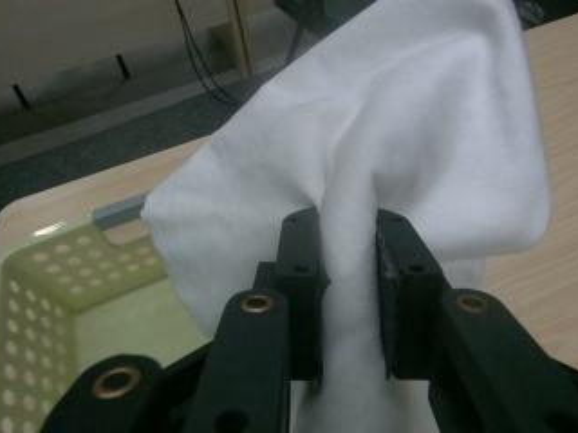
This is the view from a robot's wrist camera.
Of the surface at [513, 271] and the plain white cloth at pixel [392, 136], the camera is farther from the surface at [513, 271].
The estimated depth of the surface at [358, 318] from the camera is 8.5 centimeters.
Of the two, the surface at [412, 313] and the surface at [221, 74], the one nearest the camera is the surface at [412, 313].
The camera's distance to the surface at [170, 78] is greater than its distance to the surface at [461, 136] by 157.9 centimeters.
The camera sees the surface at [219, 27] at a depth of 168.9 centimeters.
